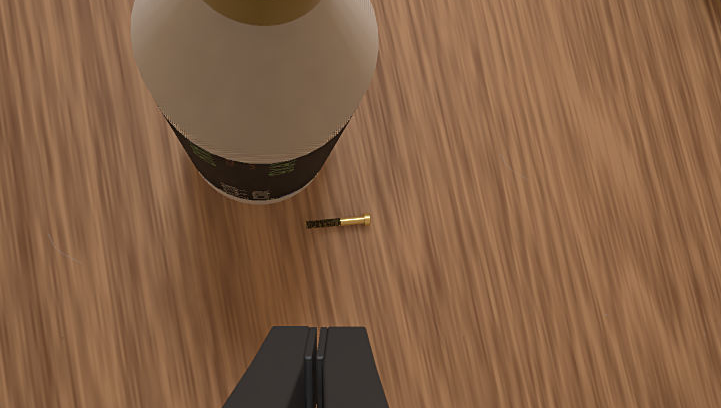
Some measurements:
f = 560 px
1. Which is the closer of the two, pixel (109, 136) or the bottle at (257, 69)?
the bottle at (257, 69)
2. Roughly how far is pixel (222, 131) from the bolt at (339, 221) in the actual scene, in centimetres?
12.4 centimetres
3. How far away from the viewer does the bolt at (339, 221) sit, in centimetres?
25.6 centimetres
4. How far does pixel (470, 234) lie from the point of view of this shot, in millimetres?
271 millimetres
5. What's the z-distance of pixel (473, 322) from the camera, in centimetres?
26.6 centimetres
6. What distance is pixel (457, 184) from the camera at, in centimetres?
27.3 centimetres
